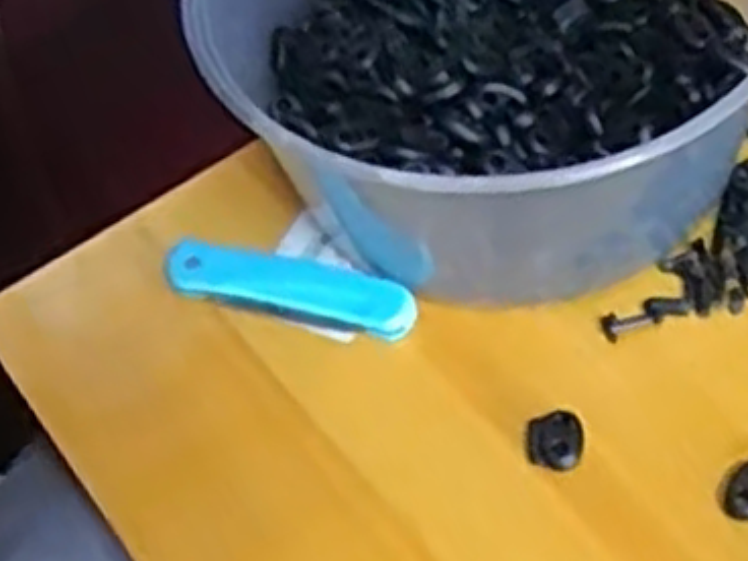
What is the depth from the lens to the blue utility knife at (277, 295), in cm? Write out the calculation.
Edge pixels: (166, 257), (416, 316)
True size across the line of sight ≈ 9.8 cm
Apparent size = sqrt((416 - 166)^2 + (316 - 257)^2) = 257 px
Focal length ≈ 1320 px
Distance = focal length * true size / apparent size = 1320 * 9.8 / 257 = 50.3 cm
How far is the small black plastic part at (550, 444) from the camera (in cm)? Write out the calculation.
Edge pixels: (554, 409), (554, 472)
True size across the line of sight ≈ 2.2 cm
Apparent size = 472 - 409 = 63 px
Distance = focal length * true size / apparent size = 1320 * 2.2 / 63 = 46.1 cm
